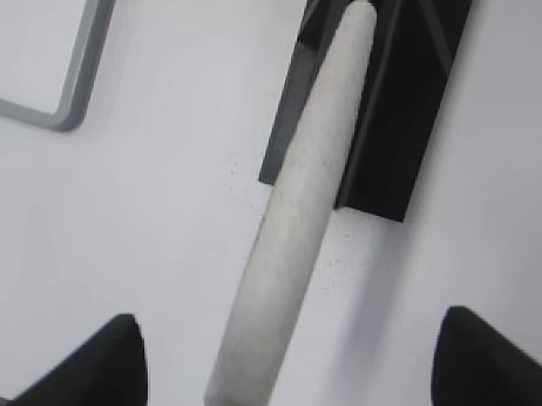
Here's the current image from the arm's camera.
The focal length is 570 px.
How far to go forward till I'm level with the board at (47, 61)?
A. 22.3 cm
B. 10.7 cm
A. 22.3 cm
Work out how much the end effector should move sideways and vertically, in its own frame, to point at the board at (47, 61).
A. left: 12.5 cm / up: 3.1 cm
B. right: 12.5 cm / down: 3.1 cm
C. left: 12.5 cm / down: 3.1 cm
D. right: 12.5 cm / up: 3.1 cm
A. left: 12.5 cm / up: 3.1 cm
